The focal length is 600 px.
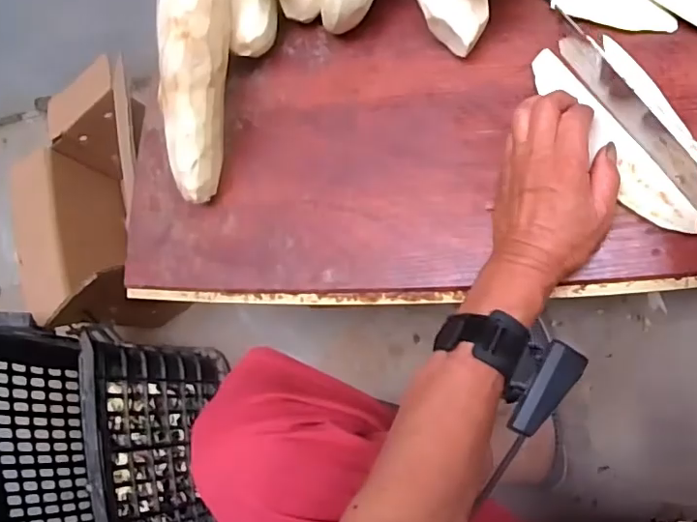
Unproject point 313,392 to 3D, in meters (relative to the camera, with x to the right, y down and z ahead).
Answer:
(-0.029, 0.092, 0.418)

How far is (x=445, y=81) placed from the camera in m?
0.481

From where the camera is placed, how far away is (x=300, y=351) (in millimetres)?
833

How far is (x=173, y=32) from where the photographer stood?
1.522 feet

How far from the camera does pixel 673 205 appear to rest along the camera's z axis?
0.386m

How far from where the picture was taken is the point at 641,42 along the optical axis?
0.420m

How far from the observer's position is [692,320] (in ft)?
2.051

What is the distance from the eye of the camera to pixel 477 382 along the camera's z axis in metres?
0.357

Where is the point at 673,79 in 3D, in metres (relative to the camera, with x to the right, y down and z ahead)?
(0.255, -0.146, 0.408)

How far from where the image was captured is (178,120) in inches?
19.56

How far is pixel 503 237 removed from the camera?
0.409 m

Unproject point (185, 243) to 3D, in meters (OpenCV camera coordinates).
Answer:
(-0.158, -0.011, 0.557)
